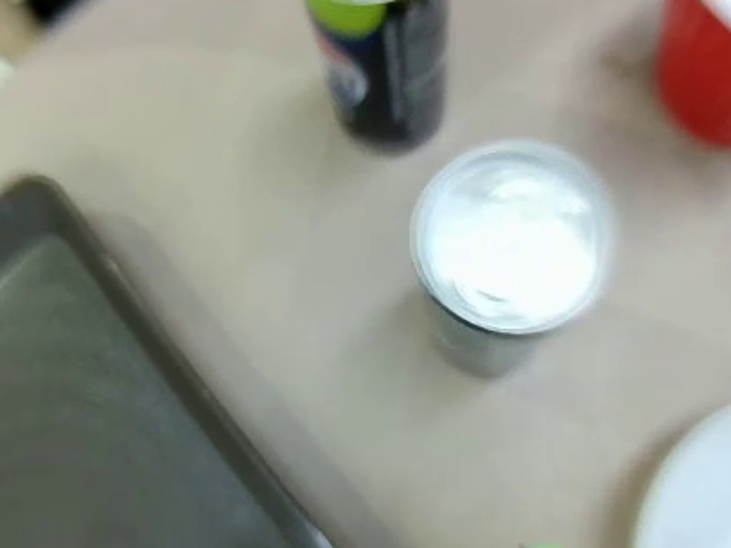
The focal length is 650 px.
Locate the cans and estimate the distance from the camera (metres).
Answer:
(376,15), 0.200 metres

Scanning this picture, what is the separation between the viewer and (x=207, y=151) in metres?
0.28

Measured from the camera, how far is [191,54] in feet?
0.97

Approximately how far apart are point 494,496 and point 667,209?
0.515ft

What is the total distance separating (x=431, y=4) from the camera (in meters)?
0.21

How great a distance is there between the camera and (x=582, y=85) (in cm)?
30.4

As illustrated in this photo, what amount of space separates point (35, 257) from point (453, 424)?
0.20m

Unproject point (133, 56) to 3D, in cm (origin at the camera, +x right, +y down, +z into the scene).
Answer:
(-11.1, -10.9, 29.5)

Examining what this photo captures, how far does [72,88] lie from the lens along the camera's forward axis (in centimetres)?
28.9

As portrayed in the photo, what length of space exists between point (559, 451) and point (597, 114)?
0.526 ft

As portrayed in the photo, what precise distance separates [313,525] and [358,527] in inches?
0.72

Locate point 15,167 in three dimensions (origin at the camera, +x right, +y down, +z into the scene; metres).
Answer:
(-0.165, -0.054, 0.278)

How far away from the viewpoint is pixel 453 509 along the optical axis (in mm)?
253

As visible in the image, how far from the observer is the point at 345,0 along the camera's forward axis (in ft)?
0.64

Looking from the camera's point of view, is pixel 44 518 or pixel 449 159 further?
pixel 449 159

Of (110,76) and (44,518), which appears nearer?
(44,518)

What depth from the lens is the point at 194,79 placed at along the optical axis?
29.2 centimetres
